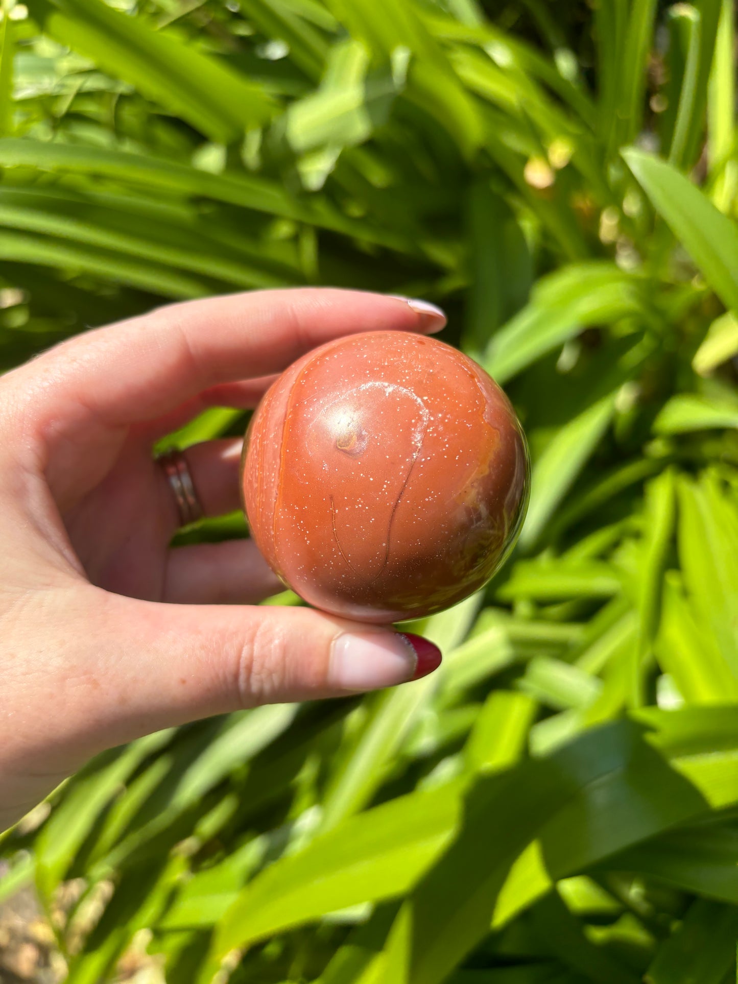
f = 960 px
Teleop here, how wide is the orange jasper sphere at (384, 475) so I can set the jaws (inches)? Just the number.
2.4
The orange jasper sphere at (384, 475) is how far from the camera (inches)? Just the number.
7.6
